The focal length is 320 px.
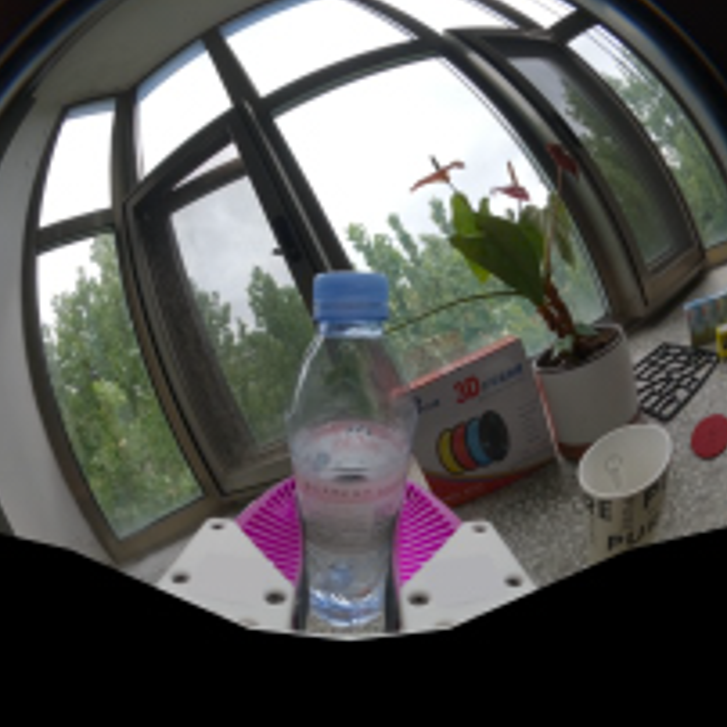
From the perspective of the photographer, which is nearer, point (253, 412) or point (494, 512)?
point (494, 512)

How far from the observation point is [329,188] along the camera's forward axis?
77.3 centimetres

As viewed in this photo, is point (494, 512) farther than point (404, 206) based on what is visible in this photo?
No

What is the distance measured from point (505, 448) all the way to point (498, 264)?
0.263 m

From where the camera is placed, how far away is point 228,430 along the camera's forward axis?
2.791 ft

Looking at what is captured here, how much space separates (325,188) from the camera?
2.540 ft

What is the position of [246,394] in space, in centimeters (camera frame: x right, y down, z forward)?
(-32.1, 8.6, 82.6)

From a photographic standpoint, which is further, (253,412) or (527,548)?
(253,412)

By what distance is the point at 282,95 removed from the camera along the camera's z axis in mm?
721

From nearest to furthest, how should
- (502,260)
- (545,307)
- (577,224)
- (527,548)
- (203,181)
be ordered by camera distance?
1. (527,548)
2. (502,260)
3. (545,307)
4. (577,224)
5. (203,181)

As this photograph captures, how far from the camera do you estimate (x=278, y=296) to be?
777mm

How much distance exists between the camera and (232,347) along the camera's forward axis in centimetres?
81.5

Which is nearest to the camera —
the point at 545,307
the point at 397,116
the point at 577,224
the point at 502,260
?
the point at 502,260

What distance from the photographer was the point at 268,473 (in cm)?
77.4

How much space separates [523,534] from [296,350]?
2.135ft

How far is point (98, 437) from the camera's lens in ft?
2.184

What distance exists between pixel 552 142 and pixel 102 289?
1.470m

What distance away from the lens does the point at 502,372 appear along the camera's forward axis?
0.414 m

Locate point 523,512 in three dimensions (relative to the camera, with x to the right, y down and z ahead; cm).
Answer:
(21.8, 20.2, 34.9)

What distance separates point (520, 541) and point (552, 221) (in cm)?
46.5

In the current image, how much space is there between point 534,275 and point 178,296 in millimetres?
916

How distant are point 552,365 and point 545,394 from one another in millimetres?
46

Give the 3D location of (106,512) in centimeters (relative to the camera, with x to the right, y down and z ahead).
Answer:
(-75.6, 45.7, 60.1)
